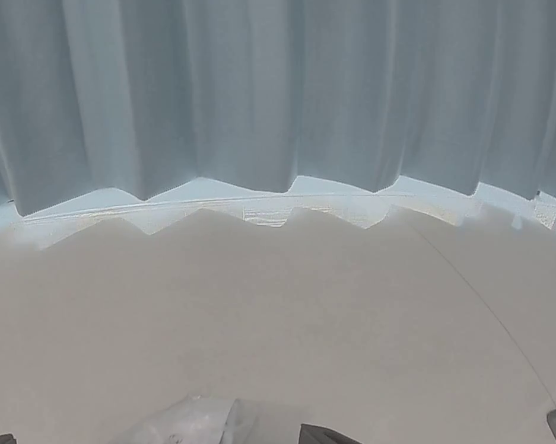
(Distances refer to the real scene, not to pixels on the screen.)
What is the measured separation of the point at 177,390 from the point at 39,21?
564mm

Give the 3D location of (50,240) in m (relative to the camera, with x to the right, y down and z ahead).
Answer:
(-0.370, 0.017, 0.414)

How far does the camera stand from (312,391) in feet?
0.78

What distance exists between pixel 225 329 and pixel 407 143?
0.50 m

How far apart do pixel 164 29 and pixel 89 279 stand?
39.0 cm

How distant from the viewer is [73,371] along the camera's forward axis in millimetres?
211

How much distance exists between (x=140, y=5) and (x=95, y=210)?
0.36 metres

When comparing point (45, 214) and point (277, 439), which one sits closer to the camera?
point (277, 439)

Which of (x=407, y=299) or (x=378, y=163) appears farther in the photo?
(x=378, y=163)

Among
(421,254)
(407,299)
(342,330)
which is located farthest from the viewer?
(421,254)

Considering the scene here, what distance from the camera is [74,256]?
38.0 cm

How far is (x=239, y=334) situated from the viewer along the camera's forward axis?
0.936ft

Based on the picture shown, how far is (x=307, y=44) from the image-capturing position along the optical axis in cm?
46.9

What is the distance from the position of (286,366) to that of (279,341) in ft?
0.10

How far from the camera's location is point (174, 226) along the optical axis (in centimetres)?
47.5

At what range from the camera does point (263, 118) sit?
1.583ft

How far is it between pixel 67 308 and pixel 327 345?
0.29m

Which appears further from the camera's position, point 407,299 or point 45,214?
point 45,214

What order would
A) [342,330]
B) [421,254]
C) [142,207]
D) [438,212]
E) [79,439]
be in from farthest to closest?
[438,212] > [142,207] > [421,254] > [342,330] > [79,439]

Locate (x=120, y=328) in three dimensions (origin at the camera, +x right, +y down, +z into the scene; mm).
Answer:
(-156, 106, 269)

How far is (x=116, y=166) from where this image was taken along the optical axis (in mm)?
495

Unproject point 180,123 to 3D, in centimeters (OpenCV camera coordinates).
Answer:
(-15.4, -17.0, 50.2)

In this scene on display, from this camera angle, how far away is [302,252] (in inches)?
16.93
